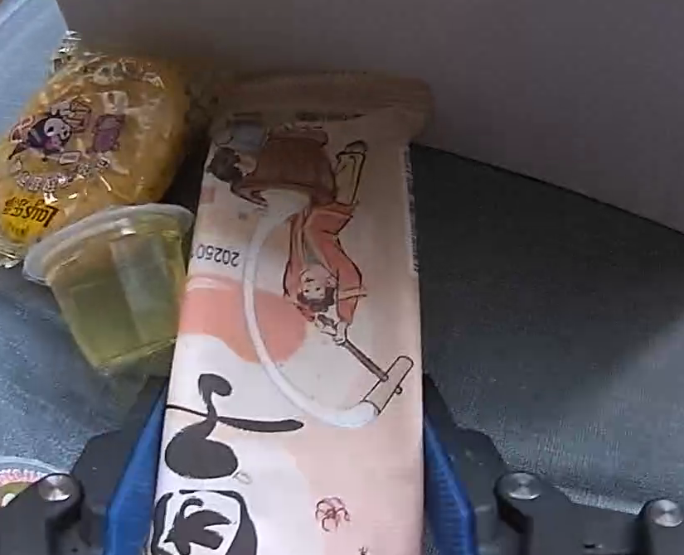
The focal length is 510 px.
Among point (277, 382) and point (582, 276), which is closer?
point (277, 382)

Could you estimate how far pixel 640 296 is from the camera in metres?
0.145

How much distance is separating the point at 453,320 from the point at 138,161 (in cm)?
10.1

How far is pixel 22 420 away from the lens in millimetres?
122

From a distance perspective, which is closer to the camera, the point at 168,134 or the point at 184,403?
the point at 184,403

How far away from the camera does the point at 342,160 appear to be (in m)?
0.137

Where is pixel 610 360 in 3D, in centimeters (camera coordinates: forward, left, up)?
(13.5, -8.0, -2.5)

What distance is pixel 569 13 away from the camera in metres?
0.108

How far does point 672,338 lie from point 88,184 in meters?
0.188

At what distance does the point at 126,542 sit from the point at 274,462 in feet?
0.116

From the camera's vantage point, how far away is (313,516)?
9.4 centimetres

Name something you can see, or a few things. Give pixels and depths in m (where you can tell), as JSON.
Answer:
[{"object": "long pink snack pack", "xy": [294, 391], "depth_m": 0.107}, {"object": "white box", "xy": [460, 2], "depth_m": 0.117}, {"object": "yellow snack bag", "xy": [79, 159], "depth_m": 0.140}, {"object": "clear jelly cup", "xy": [120, 283]}]

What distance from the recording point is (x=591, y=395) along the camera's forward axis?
5.13 inches

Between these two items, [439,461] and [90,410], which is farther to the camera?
[90,410]

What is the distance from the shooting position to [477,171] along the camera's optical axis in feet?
0.544

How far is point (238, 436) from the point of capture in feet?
0.333

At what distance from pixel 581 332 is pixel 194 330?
108 millimetres

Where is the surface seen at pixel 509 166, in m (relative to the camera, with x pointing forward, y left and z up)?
(0.163, -0.057, 0.037)
